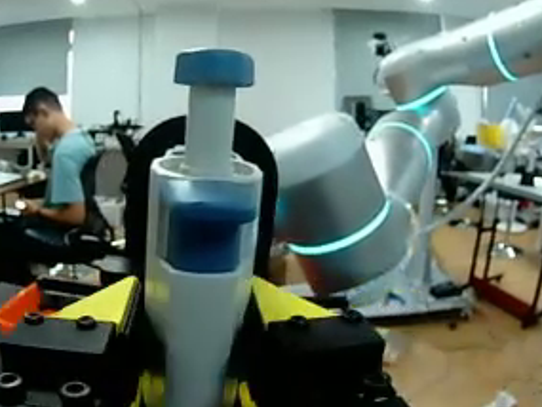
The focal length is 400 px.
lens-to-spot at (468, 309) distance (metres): 2.1
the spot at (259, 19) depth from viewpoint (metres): 4.9
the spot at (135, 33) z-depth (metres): 4.9
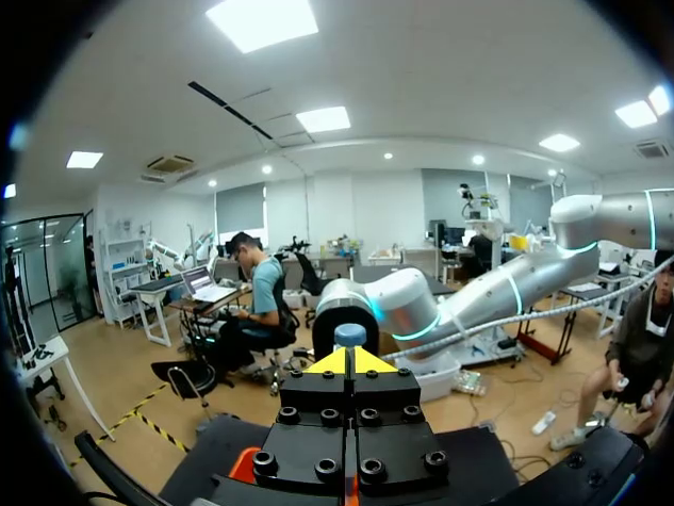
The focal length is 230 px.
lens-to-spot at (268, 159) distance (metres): 3.6
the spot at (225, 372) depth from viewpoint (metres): 1.6
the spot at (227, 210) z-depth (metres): 5.5
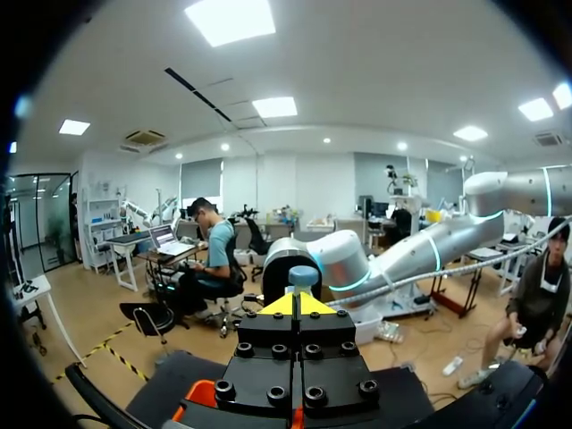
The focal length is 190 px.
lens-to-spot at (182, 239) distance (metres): 1.9
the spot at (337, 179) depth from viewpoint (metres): 4.8
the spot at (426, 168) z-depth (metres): 4.5
